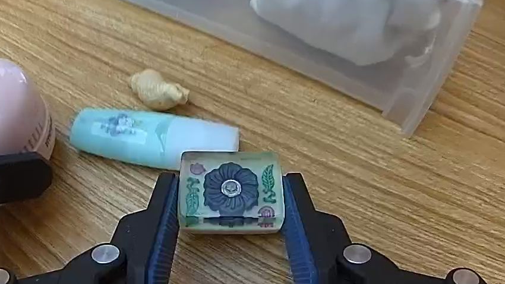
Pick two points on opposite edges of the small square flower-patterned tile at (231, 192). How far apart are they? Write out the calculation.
Real span ≈ 2.6 cm
Edge pixels: (230, 232), (232, 153)
Span in the image = √((232 − 230)² + (232 − 153)²) = 79 px
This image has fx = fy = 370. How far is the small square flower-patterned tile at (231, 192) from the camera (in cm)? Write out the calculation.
Depth = focal length × real span ÷ span in the image = 370 × 2.6 ÷ 79 = 12.2 cm
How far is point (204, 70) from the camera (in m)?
0.19
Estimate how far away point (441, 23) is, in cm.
11.5
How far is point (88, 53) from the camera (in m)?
0.20
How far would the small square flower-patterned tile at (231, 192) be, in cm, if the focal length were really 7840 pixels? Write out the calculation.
Depth = focal length × real span ÷ span in the image = 7840 × 2.6 ÷ 79 = 258.0 cm
